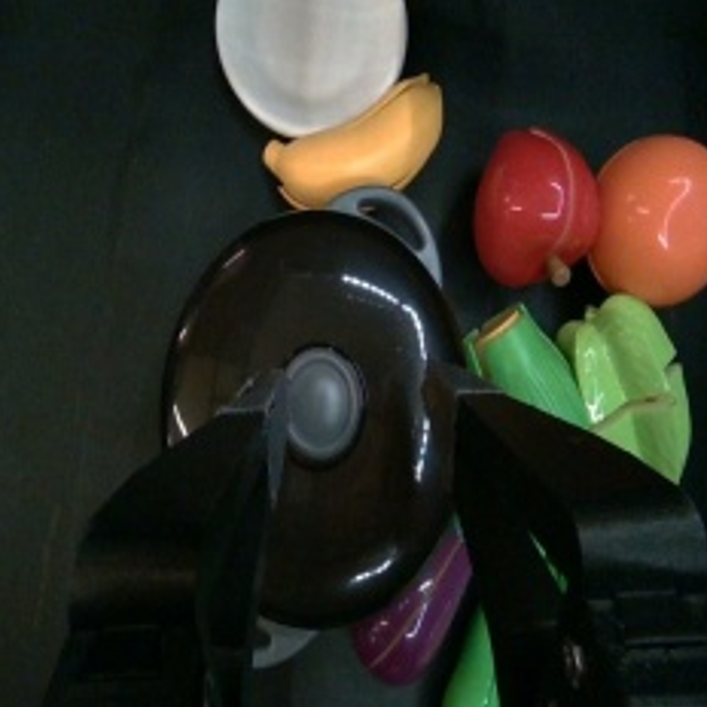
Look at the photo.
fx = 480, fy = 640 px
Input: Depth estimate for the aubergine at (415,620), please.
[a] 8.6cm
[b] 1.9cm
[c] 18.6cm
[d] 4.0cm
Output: c
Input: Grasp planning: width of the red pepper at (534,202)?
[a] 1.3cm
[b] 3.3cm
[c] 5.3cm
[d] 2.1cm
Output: c
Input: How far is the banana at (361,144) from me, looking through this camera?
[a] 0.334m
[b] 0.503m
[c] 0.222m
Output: c
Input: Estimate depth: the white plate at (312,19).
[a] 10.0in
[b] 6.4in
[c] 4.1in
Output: a
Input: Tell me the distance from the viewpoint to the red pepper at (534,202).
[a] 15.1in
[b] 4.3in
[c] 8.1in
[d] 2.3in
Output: c
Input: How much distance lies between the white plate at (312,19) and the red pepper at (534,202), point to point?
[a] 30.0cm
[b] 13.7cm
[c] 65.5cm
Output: b
